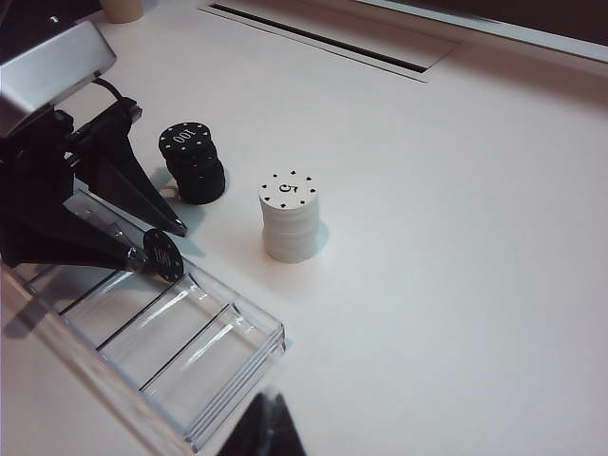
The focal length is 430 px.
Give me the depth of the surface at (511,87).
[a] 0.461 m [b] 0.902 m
[a] 0.461 m
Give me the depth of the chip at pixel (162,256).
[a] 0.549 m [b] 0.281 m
[b] 0.281 m
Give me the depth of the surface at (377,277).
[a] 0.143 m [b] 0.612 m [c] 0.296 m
[c] 0.296 m
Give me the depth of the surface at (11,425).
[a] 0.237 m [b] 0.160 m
[a] 0.237 m
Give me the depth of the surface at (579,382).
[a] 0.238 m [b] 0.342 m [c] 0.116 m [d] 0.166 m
[a] 0.238 m
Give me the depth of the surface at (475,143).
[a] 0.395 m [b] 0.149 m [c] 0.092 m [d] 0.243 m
[a] 0.395 m
